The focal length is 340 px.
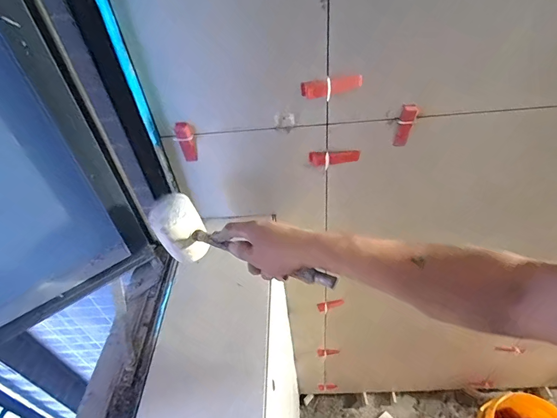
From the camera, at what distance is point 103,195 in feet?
1.68

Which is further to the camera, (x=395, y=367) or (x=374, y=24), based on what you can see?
(x=395, y=367)

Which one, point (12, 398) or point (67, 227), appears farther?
point (12, 398)

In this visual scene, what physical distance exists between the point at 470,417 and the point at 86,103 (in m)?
1.61

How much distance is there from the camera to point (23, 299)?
0.54m

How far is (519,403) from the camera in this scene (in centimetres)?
113.7

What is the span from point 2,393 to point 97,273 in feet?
2.77

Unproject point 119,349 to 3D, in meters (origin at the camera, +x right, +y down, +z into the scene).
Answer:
(-0.248, 0.218, 0.525)

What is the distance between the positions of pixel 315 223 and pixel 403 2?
0.41 metres

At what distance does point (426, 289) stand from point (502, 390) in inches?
52.13

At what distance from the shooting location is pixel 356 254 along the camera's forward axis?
386mm

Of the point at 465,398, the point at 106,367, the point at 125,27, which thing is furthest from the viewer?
the point at 465,398

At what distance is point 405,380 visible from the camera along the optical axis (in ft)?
4.55

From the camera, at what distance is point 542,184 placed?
66.9cm

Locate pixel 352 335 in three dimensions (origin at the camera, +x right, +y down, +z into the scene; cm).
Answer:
(31.1, 53.6, 142.6)

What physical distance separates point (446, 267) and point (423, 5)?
1.035 feet

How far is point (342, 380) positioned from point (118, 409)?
1128 mm

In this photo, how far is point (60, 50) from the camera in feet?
1.39

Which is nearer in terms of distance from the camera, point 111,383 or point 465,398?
point 111,383

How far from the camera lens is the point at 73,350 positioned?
112.1 cm

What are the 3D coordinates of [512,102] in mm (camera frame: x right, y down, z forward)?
(361, -163, 518)

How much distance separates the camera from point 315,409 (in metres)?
1.34

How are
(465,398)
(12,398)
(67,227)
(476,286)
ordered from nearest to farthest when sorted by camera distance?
1. (476,286)
2. (67,227)
3. (12,398)
4. (465,398)
